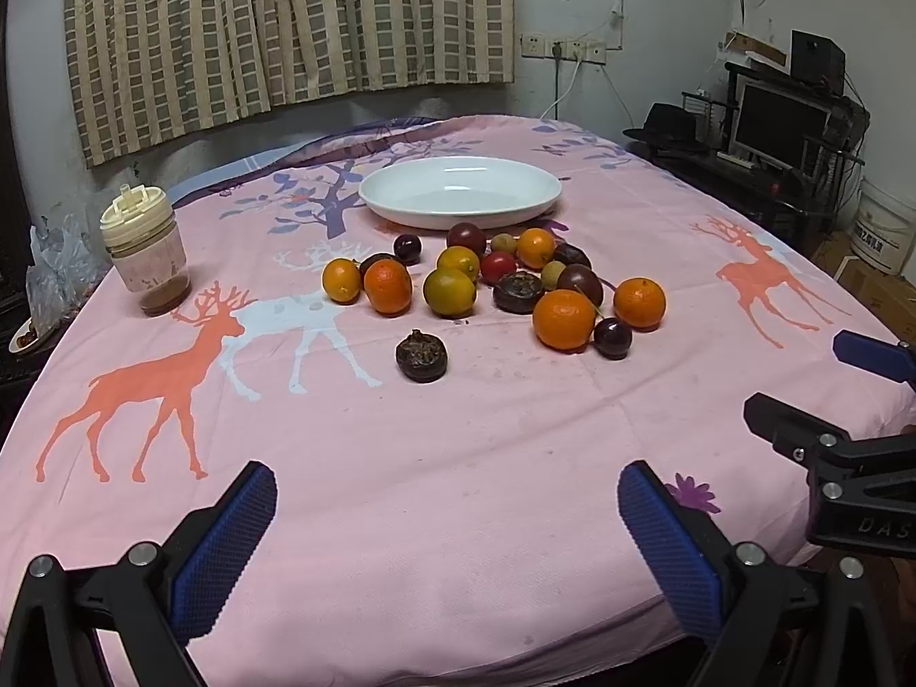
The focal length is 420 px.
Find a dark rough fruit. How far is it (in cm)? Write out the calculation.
Pixel: (419, 354)
Opposite edges: (405, 338), (440, 376)
Apparent size = sqrt((440 - 405)^2 + (376 - 338)^2) = 52 px
True size: about 3.5 cm
Depth = focal length * true size / apparent size = 420 * 3.5 / 52 = 28.3 cm
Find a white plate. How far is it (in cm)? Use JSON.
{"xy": [438, 191], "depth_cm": 54.7}
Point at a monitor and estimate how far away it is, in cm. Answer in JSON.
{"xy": [767, 136], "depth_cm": 108.2}
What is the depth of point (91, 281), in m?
0.985
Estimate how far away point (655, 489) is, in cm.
8.9
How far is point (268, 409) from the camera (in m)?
0.261
